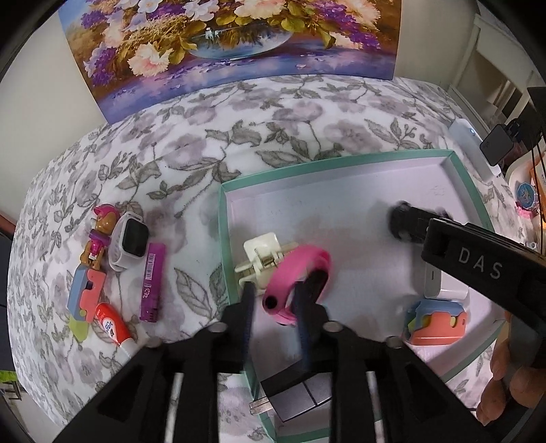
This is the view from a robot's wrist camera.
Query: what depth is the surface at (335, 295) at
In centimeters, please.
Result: 16.7 centimeters
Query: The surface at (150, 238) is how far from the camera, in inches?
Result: 8.0 inches
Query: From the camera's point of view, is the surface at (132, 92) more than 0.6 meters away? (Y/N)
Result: N
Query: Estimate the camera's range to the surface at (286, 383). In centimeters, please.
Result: 11.3 centimeters
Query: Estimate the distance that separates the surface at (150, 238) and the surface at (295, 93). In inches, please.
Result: 11.1 inches
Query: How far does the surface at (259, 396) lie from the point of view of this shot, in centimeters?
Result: 12.5 centimeters
